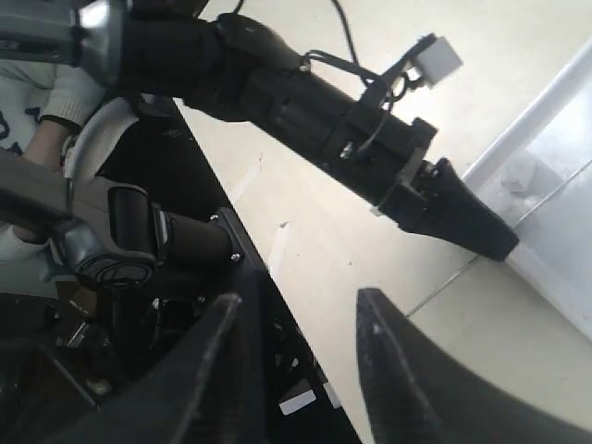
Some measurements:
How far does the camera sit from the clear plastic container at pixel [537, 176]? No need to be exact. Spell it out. Three hundred fifty-two millimetres.
